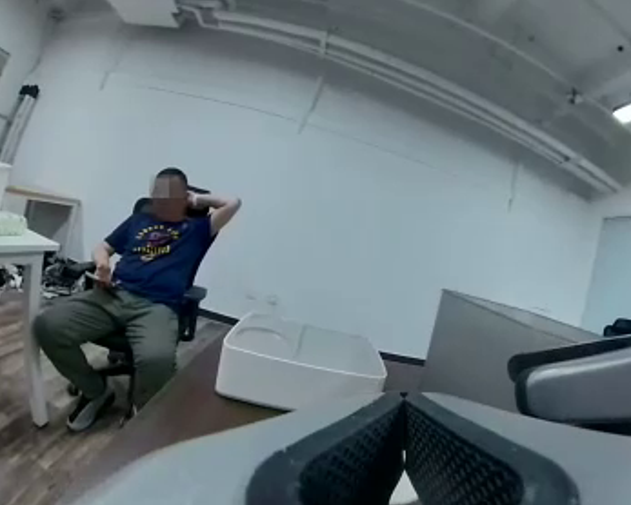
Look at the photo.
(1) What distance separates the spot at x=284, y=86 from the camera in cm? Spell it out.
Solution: two hundred sixty-seven centimetres
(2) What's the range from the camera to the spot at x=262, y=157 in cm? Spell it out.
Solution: two hundred sixty-seven centimetres
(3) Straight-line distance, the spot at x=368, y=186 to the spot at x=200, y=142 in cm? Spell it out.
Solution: one hundred seventy-three centimetres
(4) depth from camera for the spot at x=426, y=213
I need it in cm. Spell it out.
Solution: two hundred sixty centimetres
